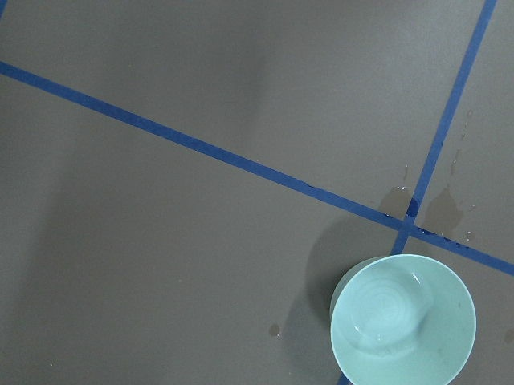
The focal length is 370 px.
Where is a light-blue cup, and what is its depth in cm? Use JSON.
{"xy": [404, 318], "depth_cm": 33.5}
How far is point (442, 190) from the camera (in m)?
0.339
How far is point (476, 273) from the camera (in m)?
0.344
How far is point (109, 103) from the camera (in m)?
0.321
